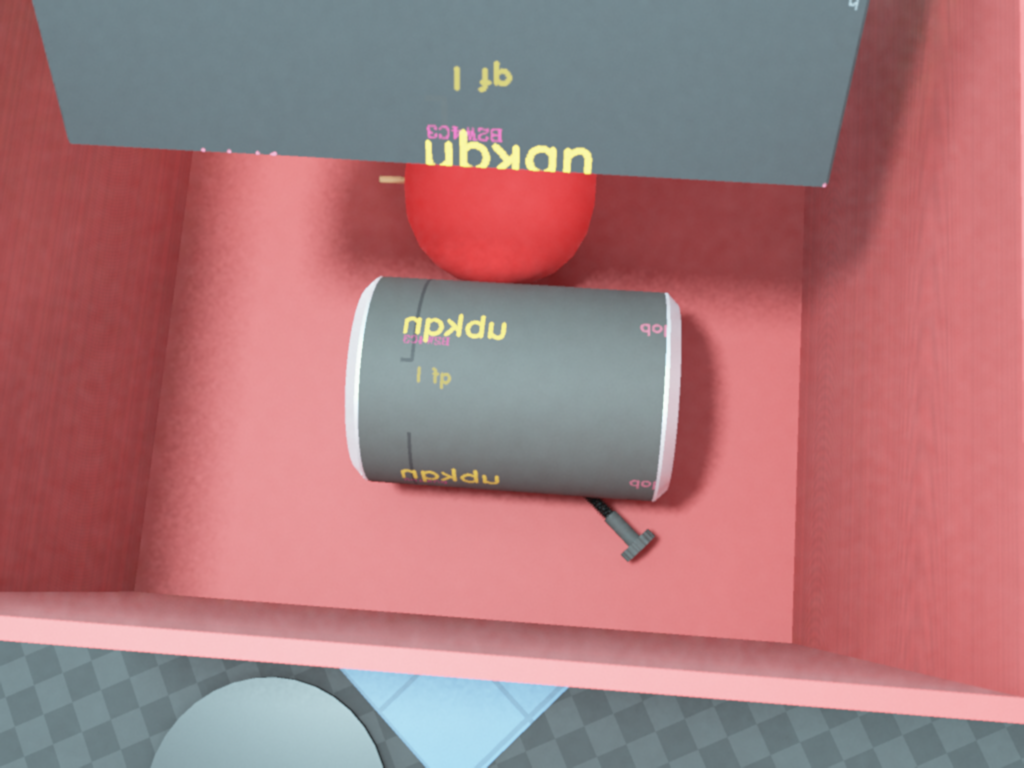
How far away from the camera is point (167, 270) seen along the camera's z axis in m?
0.442

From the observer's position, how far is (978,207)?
9.48 inches

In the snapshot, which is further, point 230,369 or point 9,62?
point 230,369

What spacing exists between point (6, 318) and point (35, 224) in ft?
0.106

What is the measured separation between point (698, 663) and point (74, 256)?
245mm

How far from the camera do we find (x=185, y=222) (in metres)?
0.456

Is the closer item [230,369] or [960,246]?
[960,246]

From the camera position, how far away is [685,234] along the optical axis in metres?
0.444

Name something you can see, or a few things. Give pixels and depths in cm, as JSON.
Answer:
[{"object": "bolt", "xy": [621, 528], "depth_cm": 41.4}]

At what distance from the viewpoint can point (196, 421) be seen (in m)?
0.440

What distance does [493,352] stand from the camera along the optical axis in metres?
0.363

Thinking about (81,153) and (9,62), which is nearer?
(9,62)

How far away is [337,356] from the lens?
44.2 cm

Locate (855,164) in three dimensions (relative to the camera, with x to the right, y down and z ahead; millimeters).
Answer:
(111, -71, 359)

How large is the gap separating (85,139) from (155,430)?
0.617 feet

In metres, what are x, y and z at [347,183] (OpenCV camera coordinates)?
(-0.067, -0.082, 0.455)

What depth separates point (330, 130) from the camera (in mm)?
266

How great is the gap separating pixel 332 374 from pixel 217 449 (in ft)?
0.177
